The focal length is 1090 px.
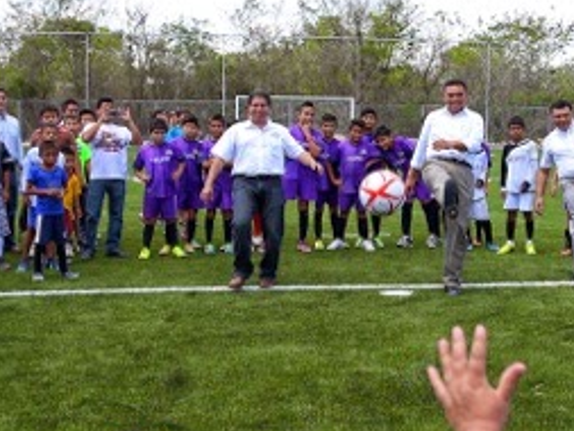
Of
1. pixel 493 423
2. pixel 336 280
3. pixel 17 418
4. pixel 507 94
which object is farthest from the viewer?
pixel 507 94

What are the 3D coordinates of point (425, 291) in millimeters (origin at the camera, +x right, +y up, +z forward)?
(1381, -757, 10815)

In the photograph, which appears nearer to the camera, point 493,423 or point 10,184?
point 493,423

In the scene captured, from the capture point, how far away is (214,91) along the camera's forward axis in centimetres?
3806

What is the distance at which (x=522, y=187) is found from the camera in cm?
1416

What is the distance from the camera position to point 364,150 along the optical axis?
49.5 feet

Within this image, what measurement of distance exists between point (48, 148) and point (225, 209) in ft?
9.97

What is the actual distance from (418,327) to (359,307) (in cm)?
109

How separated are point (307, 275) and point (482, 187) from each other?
3586 millimetres

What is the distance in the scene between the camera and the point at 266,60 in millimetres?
38886

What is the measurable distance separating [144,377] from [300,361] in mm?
1116

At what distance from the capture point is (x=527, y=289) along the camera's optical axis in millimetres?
10803

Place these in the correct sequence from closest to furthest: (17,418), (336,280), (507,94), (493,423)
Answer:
1. (493,423)
2. (17,418)
3. (336,280)
4. (507,94)

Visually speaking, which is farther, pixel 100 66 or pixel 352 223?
pixel 100 66

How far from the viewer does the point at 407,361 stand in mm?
7719

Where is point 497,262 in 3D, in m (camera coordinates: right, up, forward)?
(2.56, -0.56, 13.14)

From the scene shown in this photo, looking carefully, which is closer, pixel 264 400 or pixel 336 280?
pixel 264 400

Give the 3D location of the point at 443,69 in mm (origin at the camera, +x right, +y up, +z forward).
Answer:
(5843, 5436, 40745)

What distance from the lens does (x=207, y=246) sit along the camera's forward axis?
586 inches

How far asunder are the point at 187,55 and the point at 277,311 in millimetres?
30405

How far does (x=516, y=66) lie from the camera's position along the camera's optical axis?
37365 mm

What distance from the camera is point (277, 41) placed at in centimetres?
3896

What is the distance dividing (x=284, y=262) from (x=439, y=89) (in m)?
27.4
